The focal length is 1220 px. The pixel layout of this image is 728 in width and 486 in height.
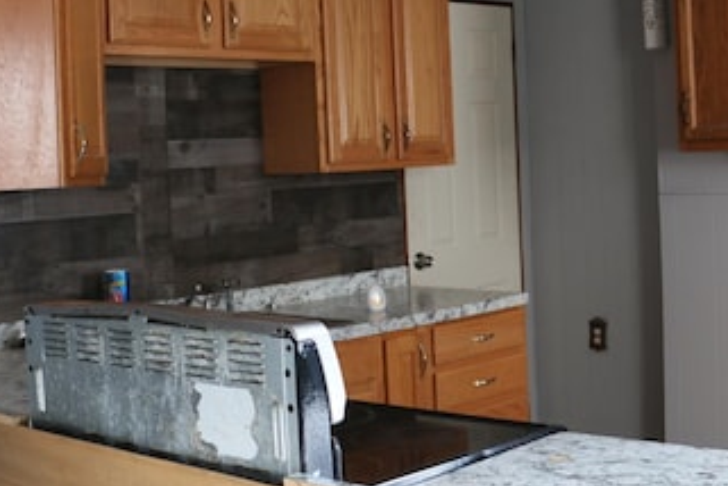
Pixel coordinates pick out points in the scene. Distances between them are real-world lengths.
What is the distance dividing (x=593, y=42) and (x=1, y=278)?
2.73 metres

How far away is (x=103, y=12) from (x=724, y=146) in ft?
7.12

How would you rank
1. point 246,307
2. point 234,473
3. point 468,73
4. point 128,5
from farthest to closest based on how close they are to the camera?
point 468,73 > point 246,307 > point 128,5 > point 234,473

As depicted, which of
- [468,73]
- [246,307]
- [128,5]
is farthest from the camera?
[468,73]

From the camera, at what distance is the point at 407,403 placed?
4.12 m

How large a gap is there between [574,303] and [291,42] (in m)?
2.04

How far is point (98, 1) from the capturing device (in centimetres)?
365

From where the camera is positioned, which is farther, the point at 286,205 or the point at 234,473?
the point at 286,205

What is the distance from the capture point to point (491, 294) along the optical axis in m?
4.53

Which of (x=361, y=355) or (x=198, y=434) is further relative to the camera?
(x=361, y=355)

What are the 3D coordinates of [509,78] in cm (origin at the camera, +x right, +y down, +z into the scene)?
(66, -75, 554)

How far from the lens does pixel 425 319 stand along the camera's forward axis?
13.7 ft

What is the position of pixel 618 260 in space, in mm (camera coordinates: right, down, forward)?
(1109, 77, 5292)

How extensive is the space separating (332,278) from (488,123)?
117 centimetres

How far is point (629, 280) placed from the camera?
5.26m

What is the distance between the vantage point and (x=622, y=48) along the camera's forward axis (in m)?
5.15

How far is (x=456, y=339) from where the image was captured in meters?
4.30

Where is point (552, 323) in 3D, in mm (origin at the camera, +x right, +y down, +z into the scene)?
(864, 370, 5604)

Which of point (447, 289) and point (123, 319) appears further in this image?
point (447, 289)

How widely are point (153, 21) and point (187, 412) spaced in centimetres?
195

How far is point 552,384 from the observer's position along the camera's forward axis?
562 cm

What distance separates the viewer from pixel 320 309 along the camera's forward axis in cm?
444

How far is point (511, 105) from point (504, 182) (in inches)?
14.1
